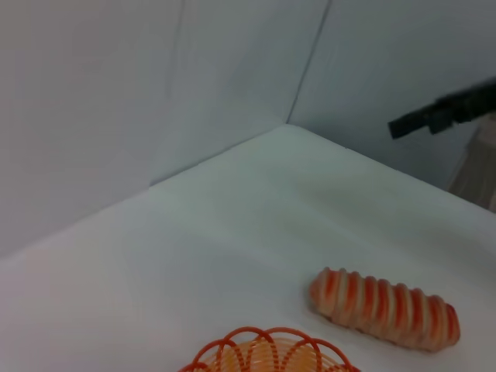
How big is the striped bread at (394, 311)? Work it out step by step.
Real size ≈ 14.5 cm
Edges: (311, 285), (459, 333)
Size in pixels = √((459 − 311)² + (333 − 285)²) = 156 px
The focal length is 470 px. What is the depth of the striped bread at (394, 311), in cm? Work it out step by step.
Distance = focal length × real size ÷ size in pixels = 470 × 14.5 ÷ 156 = 43.7 cm
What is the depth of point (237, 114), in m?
0.735
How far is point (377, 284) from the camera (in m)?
0.475
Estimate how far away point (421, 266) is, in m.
0.612
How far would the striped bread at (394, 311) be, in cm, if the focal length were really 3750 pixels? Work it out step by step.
Distance = focal length × real size ÷ size in pixels = 3750 × 14.5 ÷ 156 = 348.6 cm
